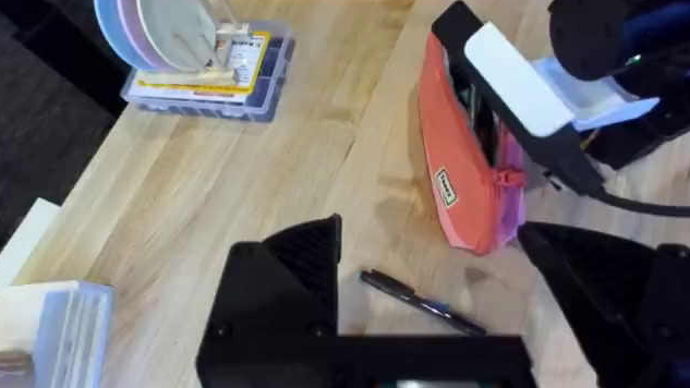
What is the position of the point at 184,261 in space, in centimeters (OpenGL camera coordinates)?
(-17.8, -7.5, -43.9)

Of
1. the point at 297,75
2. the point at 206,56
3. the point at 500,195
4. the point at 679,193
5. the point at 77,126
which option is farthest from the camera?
the point at 77,126

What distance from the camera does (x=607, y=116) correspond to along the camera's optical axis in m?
0.269

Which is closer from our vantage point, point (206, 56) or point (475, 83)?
point (475, 83)

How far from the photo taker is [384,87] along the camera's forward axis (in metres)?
0.487

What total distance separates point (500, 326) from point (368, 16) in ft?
1.348

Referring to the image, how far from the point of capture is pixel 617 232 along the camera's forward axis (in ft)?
1.270

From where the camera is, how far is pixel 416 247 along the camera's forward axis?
0.408 m

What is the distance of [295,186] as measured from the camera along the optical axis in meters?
0.454

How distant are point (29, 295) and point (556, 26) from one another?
515 mm

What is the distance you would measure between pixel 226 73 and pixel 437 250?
31.2 cm

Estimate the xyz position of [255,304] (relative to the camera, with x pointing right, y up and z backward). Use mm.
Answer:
(-27, -34, -120)

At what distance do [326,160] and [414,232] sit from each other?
0.431 ft

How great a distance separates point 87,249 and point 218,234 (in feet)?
0.530

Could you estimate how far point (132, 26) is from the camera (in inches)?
15.62

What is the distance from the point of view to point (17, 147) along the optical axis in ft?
5.441

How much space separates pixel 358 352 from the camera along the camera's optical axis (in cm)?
9.7

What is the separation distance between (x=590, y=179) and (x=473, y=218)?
12.7cm

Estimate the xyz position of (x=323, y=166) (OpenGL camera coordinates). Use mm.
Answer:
(-25, 32, -459)

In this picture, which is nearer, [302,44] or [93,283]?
[93,283]

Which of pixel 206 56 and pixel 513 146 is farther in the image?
pixel 206 56

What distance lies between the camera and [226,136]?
493mm

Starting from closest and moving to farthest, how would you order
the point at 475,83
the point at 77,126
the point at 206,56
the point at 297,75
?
the point at 475,83 < the point at 206,56 < the point at 297,75 < the point at 77,126
